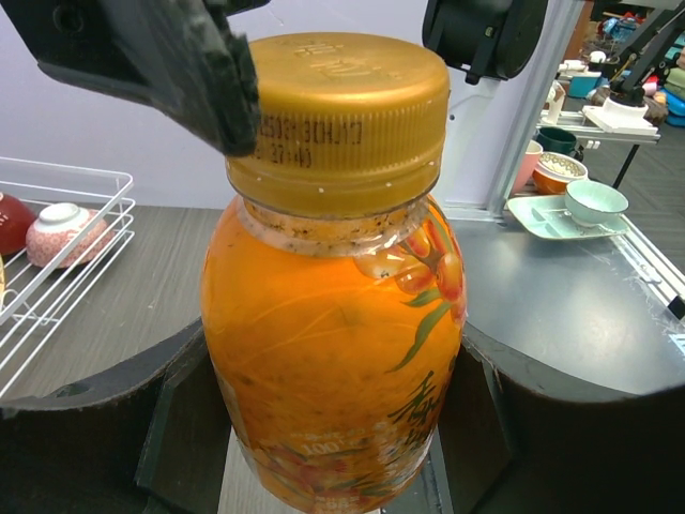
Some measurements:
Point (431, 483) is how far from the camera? I'd estimate 428 mm.
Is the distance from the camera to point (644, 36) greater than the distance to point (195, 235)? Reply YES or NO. YES
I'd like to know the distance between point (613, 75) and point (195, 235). My estimate is 1260 mm.
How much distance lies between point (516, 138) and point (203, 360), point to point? Around 779 mm, point to point.
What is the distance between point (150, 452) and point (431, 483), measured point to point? Close to 423 mm.
